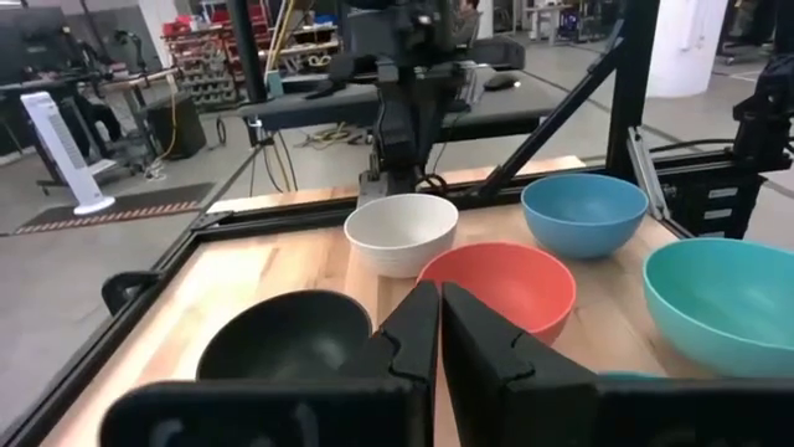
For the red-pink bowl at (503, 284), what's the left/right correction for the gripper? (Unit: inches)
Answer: 4.0 in to the right.
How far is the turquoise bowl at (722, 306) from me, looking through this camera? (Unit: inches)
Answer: Approximately 15.2 in.
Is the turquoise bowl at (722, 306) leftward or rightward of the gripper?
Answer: Right.
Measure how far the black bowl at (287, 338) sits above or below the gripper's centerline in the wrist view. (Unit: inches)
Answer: 7.5 in down.
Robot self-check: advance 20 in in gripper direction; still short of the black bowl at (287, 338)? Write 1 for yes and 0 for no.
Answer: 0
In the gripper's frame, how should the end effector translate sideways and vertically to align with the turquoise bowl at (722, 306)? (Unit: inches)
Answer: 11.9 in to the right and 5.8 in down.
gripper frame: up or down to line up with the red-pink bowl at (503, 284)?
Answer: Down.
